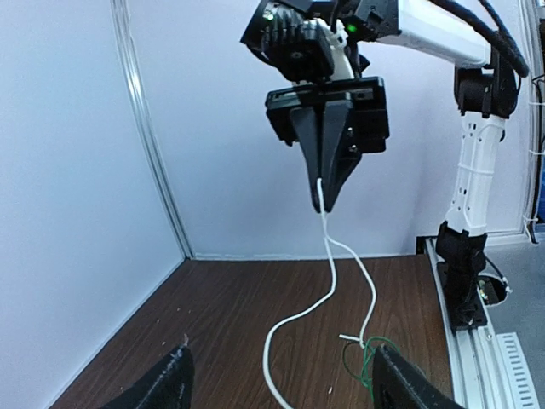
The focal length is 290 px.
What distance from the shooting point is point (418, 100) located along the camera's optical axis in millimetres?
547

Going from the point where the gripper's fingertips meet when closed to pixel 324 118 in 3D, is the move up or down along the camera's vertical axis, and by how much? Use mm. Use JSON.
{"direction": "up", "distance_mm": 124}

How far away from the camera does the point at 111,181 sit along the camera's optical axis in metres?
0.658

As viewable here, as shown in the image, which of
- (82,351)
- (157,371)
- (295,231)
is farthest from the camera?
(295,231)

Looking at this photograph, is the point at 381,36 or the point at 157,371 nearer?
the point at 157,371

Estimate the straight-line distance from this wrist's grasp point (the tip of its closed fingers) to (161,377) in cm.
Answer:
4.3

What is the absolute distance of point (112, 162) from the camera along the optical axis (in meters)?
0.663

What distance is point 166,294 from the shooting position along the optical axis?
27.76 inches

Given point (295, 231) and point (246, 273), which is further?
point (295, 231)

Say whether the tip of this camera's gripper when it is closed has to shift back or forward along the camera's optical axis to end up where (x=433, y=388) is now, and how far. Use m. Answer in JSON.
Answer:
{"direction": "back", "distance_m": 0.033}

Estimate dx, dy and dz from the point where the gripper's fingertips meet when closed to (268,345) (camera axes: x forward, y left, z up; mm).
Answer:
(391, 21, -187)

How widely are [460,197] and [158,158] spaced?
77.8cm

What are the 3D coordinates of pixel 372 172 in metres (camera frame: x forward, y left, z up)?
(0.649, -0.219, 0.097)

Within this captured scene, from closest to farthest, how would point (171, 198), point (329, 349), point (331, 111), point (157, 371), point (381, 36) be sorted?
point (157, 371), point (331, 111), point (381, 36), point (329, 349), point (171, 198)

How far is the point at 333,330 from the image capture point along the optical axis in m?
0.487

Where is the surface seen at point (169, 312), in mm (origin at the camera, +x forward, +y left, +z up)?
(630, 265, -237)

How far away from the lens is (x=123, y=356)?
50.3cm

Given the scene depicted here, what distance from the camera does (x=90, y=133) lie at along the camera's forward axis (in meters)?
0.593

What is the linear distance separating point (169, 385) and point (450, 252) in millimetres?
471

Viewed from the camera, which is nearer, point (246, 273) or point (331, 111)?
point (331, 111)

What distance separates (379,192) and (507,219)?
0.355 metres

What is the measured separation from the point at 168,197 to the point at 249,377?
1.977 feet

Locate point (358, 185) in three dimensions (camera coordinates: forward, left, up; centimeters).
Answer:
(67.3, -18.9, 6.8)

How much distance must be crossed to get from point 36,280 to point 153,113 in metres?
0.550

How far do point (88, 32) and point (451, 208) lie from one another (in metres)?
0.938

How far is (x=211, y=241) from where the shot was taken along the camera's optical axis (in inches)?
34.71

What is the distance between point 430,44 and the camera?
27.2 centimetres
